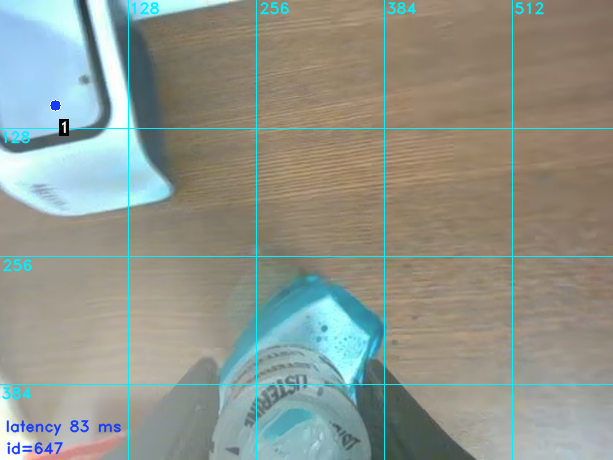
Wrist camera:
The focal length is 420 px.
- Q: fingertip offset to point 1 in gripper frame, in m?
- Left: 0.126 m, up: 0.039 m and forward: 0.157 m
